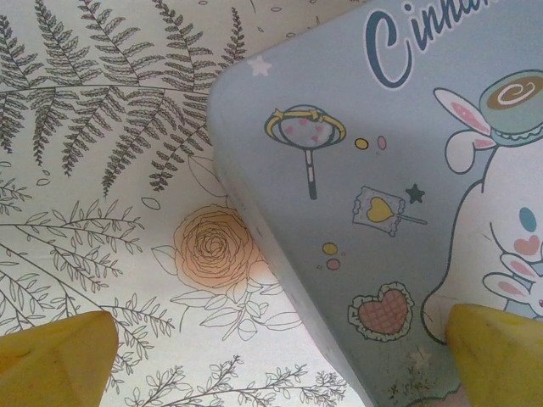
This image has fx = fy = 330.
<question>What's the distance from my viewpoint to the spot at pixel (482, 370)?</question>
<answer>The depth is 7.9 cm.</answer>
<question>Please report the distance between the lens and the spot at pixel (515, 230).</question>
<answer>The spot at pixel (515, 230) sits about 10.1 cm away.</answer>
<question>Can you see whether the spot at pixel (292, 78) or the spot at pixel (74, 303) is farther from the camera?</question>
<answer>The spot at pixel (74, 303), it's more distant.</answer>
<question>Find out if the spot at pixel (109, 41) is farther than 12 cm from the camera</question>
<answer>yes</answer>
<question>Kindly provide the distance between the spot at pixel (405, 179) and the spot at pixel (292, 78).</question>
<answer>roughly 4.3 cm</answer>
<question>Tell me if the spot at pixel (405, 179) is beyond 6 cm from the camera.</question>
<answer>yes</answer>
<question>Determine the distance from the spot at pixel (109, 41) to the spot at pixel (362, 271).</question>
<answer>The distance is about 15.4 cm.</answer>
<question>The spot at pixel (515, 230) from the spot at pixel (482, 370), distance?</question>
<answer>Around 4.6 cm.</answer>
